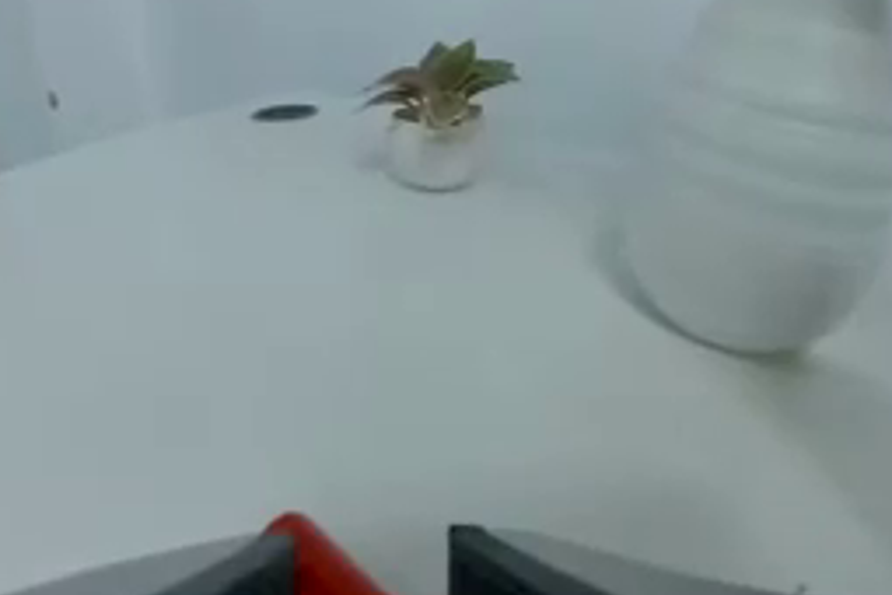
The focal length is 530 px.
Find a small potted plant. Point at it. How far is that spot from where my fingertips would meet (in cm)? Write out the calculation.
Where the fingertips would meet: pixel (410, 526), depth ≈ 11.0 cm
Small potted plant: pixel (435, 131), depth ≈ 29.0 cm
Forward = object depth - fingertip depth = 29.0 - 11.0 = 18.0 cm
Right of the fingertips ≈ 2.7 cm
Down from the fingertips ≈ -13.9 cm
Distance = sqrt(forward^2 + right^2 + down^2) = sqrt(18.0^2 + 2.7^2 + (-13.9)^2) = 22.9 cm
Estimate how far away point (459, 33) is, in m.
0.569
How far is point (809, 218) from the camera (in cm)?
13.9
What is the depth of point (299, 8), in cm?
66.7
